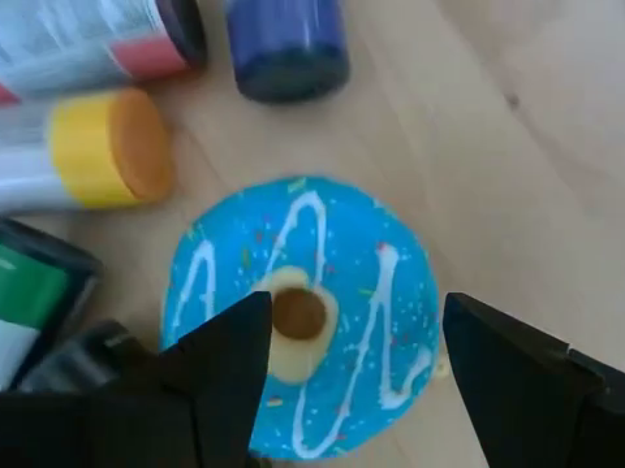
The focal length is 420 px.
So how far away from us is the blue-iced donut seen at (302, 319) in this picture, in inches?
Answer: Estimated at 4.7 inches.
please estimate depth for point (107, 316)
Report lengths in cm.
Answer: That's 15.3 centimeters.
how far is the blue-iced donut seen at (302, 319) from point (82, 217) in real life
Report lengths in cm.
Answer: Close to 9.3 centimeters.
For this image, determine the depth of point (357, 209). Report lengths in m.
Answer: About 0.117 meters from the camera.
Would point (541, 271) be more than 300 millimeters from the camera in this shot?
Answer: no
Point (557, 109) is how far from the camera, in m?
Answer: It's roughly 0.140 meters from the lens.
